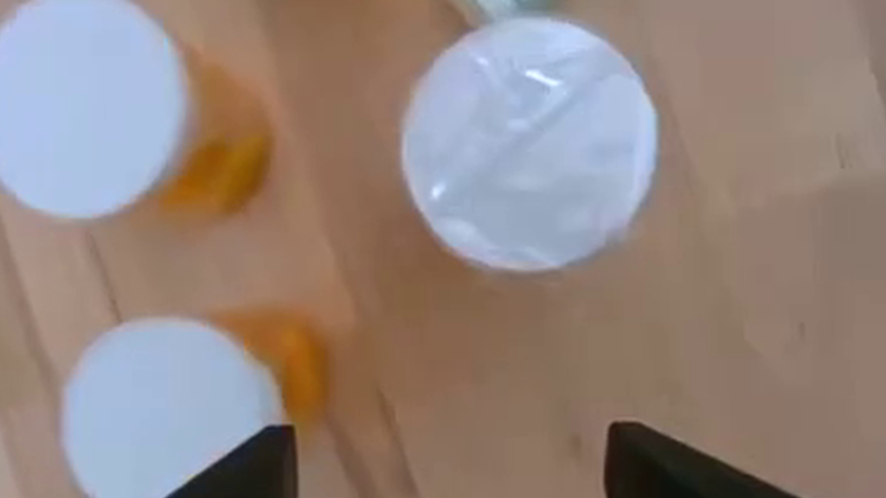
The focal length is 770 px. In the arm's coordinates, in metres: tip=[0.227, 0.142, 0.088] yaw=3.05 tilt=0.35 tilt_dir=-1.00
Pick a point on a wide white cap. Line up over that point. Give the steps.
Wide white cap: pixel (81, 79)
Where the gripper would land: (516, 368)
Error right in the picture ≈ -0.081 m
Error up in the picture ≈ 0.063 m
Picture right, in the arm's axes = (cos(yaw), sin(yaw)) = (cos(3.05), sin(3.05)) = (-0.996, 0.091)
Picture up, in the arm's axes = (-sin(yaw), cos(yaw)) = (-0.091, -0.996)
Move = error right · picture right + error up · picture up = -0.081 · (-0.996, 0.091) + 0.063 · (-0.091, -0.996) = (0.075, -0.070) m
Goal = tip + move = (0.227, 0.142) + (0.075, -0.070) = (0.302, 0.072) m
Distance to move = √(0.075² + (-0.070)²) = 0.103 m
Lined up before the move (within 0.02 m)? 0.103 ≥ 0.02, so no
